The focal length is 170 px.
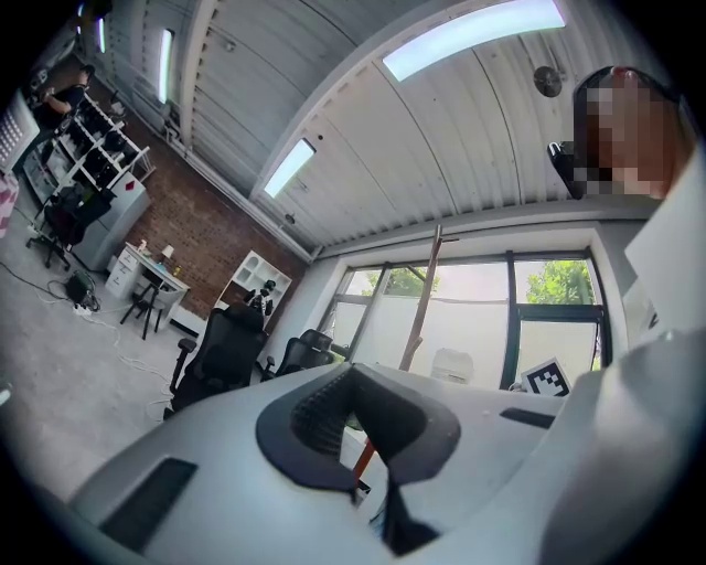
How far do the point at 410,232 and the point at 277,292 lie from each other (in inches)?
107.62

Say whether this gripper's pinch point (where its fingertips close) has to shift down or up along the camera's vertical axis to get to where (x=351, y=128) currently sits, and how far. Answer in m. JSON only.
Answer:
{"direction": "up", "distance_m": 1.668}

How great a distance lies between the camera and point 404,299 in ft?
7.360

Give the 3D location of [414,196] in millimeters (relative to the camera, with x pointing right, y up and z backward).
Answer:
(750, 1054, -1832)

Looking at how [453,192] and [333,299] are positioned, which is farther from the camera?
[333,299]

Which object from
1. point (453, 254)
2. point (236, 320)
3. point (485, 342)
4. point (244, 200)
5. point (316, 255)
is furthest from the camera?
point (316, 255)

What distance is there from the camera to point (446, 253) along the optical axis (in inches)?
78.98

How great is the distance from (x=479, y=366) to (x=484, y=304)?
65.9 cm

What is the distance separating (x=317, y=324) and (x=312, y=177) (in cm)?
238.7

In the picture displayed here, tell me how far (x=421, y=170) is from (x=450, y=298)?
1.478 metres

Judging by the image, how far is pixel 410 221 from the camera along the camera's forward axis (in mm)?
2194

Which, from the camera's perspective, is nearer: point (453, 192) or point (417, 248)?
point (453, 192)

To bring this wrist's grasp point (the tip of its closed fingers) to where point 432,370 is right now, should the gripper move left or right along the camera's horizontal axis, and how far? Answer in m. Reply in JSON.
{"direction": "right", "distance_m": 0.522}

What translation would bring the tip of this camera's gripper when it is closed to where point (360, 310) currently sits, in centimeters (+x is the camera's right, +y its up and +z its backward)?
(11.5, -38.9, -256.9)

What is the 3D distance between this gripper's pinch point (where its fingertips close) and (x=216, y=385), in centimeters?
146.2

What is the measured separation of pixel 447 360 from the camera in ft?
3.132

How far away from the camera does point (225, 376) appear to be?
97.8 centimetres

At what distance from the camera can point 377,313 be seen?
2.400m

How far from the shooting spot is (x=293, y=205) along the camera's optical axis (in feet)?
9.423

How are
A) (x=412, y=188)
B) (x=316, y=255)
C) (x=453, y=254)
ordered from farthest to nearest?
(x=316, y=255) > (x=453, y=254) > (x=412, y=188)

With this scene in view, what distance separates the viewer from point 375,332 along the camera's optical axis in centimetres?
224.6

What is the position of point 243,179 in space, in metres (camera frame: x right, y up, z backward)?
(-2.150, 2.054, -2.629)

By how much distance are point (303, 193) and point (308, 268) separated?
1855 mm

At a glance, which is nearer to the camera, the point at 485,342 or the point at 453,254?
the point at 485,342

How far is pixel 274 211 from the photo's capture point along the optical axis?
10.717 feet

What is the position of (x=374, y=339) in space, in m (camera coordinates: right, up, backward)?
(0.299, -0.764, -2.202)

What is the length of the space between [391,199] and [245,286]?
2.861m
